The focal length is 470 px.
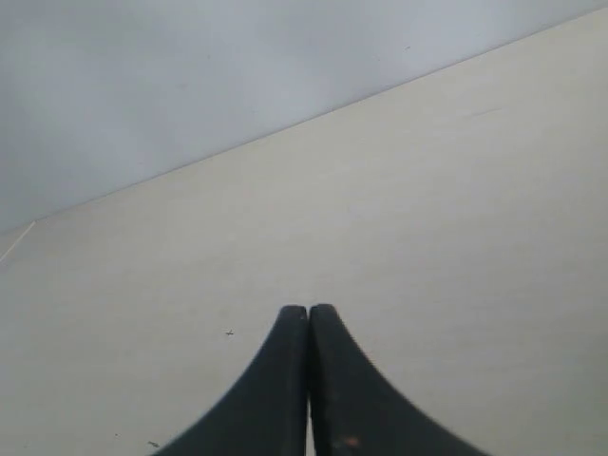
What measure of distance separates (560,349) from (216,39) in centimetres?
57.7

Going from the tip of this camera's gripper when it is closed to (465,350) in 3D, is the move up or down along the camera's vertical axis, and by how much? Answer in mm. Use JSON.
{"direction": "down", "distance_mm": 60}

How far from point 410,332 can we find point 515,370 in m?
0.077

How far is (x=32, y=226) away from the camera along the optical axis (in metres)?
1.007

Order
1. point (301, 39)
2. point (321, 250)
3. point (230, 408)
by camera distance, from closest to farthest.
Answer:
point (230, 408), point (321, 250), point (301, 39)

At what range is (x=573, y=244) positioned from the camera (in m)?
0.336

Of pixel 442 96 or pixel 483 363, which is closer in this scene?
pixel 483 363

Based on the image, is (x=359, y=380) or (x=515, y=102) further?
(x=515, y=102)

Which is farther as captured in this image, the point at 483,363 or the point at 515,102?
the point at 515,102

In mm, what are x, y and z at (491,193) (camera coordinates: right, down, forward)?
(166, -15, 413)

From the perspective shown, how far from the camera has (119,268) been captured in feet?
2.183

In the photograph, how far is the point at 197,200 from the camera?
2.317 feet

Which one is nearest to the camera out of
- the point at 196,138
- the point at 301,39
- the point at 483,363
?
the point at 483,363

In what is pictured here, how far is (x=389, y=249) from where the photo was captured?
0.423 m

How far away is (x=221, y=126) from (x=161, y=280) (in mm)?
299

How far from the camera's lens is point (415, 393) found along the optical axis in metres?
0.310

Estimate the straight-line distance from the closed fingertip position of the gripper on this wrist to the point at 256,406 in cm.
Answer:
4.7

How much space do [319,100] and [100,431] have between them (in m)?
0.504

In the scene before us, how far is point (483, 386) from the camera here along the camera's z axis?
0.293m

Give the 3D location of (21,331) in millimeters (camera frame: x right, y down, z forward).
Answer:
(-396, 170, 666)

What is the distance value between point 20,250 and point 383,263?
32.16 inches

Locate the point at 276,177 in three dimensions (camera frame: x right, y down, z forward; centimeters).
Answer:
(-3.5, -4.5, 63.6)

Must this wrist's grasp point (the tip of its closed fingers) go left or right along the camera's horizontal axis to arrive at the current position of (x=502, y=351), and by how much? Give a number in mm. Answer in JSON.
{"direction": "right", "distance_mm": 126}

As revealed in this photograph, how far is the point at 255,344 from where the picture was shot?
0.418 meters

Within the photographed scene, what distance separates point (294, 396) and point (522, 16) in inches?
24.63

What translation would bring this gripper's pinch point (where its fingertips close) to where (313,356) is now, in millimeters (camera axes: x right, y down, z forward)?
(1, -3, -22)

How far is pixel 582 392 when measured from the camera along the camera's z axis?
0.263 m
